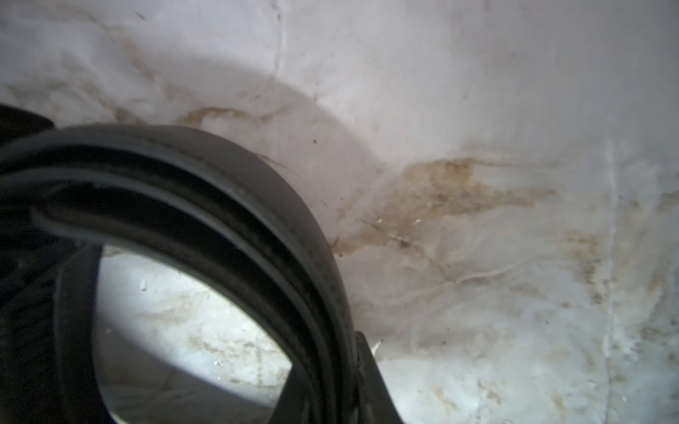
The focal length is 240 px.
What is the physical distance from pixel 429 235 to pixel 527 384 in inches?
3.27

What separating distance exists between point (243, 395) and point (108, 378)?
59 millimetres

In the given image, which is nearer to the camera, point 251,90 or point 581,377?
point 251,90

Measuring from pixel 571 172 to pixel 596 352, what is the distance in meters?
0.078

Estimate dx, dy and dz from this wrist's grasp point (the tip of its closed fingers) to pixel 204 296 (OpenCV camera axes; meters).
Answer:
(-0.053, -0.019, 0.001)

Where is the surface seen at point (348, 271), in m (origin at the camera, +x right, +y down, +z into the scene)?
(0.006, 0.022, 0.094)

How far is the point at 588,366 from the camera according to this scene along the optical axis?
0.343ft

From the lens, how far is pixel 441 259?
9.3cm

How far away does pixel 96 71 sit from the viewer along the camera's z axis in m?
0.078

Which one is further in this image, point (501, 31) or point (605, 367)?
point (605, 367)

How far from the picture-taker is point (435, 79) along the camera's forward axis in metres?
0.079

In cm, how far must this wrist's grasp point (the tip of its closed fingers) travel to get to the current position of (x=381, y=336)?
2.0

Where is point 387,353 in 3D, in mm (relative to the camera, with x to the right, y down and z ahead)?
(23, 57, 102)

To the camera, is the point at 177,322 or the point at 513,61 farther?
the point at 177,322

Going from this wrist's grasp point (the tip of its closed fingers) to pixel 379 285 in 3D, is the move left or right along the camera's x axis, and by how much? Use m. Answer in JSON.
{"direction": "right", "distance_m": 0.018}

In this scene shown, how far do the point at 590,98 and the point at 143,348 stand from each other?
193mm

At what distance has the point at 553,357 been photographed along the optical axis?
103mm

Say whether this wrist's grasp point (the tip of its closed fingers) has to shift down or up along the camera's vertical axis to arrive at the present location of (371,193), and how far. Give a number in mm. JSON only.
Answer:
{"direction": "up", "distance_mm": 57}

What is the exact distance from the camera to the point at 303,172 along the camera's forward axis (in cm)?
8.5

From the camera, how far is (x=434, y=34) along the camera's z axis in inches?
2.99

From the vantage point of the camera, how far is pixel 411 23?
2.96 inches

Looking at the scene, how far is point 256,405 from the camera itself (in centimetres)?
10.8

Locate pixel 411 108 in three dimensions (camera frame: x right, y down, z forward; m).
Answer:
(0.026, -0.032, 0.081)

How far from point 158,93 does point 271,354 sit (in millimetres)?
102

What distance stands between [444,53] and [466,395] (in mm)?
132
